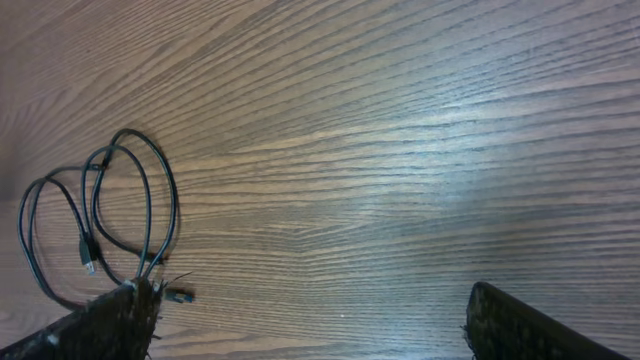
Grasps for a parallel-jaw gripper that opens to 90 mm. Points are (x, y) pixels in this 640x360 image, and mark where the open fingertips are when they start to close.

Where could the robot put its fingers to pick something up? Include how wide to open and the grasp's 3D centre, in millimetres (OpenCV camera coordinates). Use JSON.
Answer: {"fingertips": [[132, 175], [146, 131]], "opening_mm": 51, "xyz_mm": [-184, -26, 334]}

